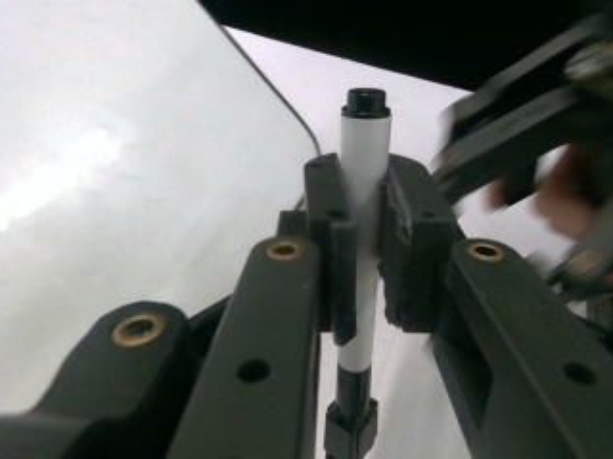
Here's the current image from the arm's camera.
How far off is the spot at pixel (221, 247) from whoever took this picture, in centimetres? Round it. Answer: 21 centimetres
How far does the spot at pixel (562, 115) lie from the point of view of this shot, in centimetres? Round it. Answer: 14 centimetres
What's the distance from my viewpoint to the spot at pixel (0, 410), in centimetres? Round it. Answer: 14 centimetres
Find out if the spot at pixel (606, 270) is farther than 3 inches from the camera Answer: yep
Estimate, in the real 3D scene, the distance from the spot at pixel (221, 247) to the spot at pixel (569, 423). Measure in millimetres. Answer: 186 millimetres
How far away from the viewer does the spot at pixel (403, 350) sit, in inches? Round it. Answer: 9 inches
